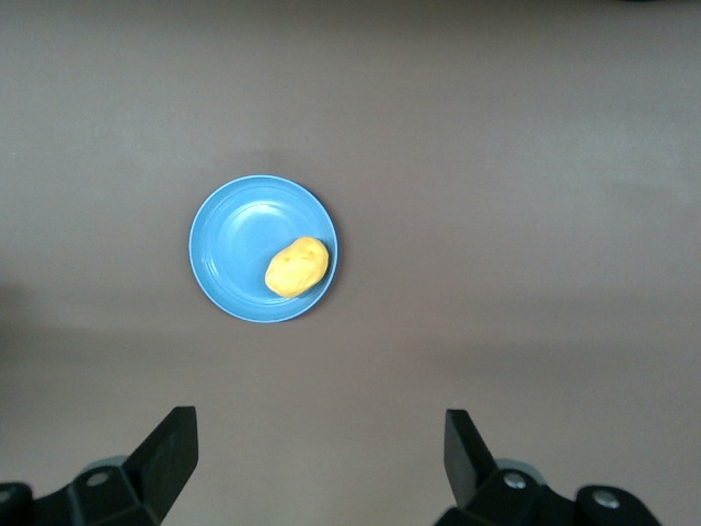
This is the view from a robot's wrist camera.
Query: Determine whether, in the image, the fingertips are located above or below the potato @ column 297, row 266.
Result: below
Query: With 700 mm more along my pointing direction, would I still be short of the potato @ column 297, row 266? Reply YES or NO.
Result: NO
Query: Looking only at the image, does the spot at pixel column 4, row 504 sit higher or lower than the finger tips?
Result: lower
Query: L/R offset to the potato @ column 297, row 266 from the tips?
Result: left: 0.057 m
